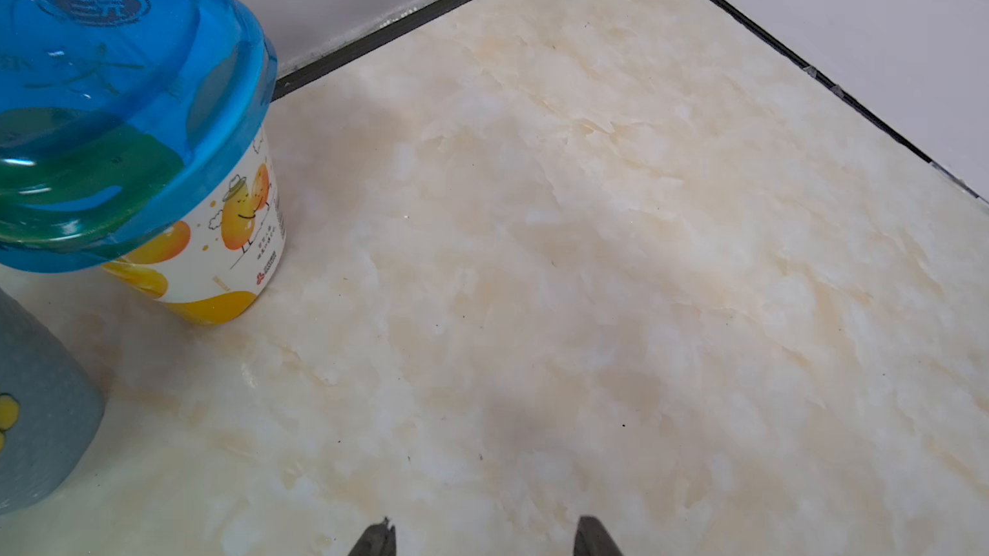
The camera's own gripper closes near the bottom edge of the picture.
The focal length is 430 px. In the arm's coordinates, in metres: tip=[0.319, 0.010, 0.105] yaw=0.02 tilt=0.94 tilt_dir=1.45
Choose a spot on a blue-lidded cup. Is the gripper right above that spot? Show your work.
Blue-lidded cup: pixel (53, 86)
Going straight down, the gripper lands at: (435, 541)
Offset right in the picture: about -0.107 m
Offset up in the picture: about 0.095 m
Picture right, in the arm's axes = (cos(yaw), sin(yaw)) = (cos(0.02), sin(0.02)) = (1.000, 0.020)
Picture up, in the arm's axes = (-sin(yaw), cos(yaw)) = (-0.020, 1.000)
Move = offset right * picture right + offset up * picture up = -0.107 * (1.000, 0.020) + 0.095 * (-0.020, 1.000) = (-0.109, 0.093) m
New position = tip + move = (0.319, 0.010) + (-0.109, 0.093) = (0.210, 0.103) m
Distance to move = sqrt((-0.109)^2 + 0.093^2) = 0.143 m
Lined up (within 0.02 m)? 0.143 >= 0.02, so no
